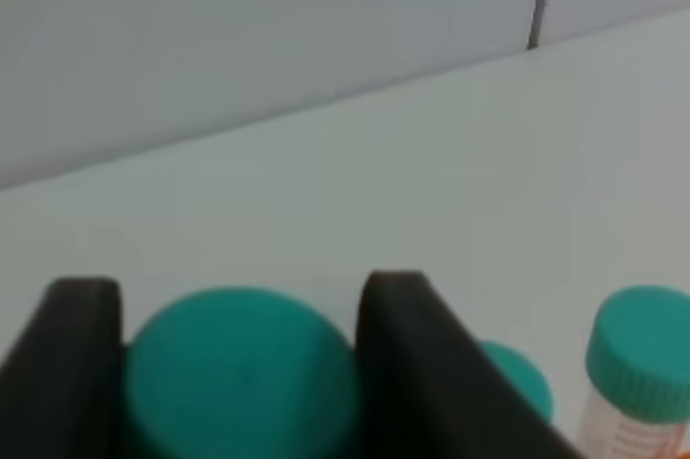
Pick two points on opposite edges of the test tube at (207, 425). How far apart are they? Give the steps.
Real size ≈ 1.8 cm
Endpoints: (125, 425), (358, 425)
Size in pixels = 358 - 125 = 233 px
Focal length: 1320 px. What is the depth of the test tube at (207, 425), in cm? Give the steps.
Depth = focal length * real size / size in pixels = 1320 * 1.8 / 233 = 10.2 cm
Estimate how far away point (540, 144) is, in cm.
42.7
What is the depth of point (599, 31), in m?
0.488
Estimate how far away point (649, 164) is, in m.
0.419
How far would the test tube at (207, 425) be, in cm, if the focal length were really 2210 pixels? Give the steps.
Depth = focal length * real size / size in pixels = 2210 * 1.8 / 233 = 17.1 cm
